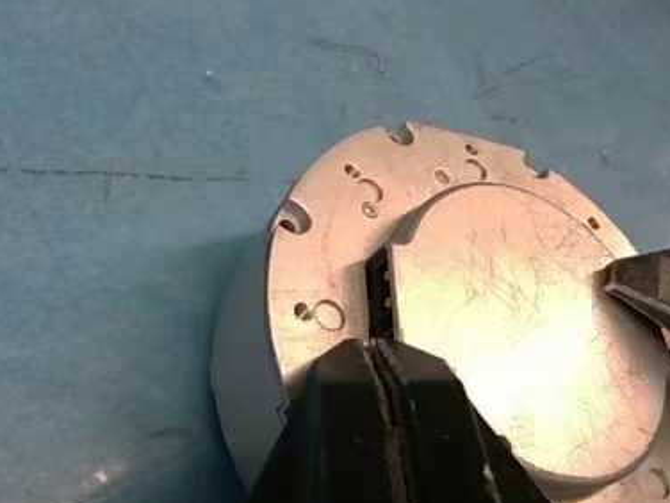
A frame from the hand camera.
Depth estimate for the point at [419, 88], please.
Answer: 226 mm
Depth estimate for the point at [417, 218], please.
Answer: 119 mm
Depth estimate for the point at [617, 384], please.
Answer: 120 mm
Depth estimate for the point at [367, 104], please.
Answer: 208 mm
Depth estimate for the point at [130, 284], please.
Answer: 135 mm
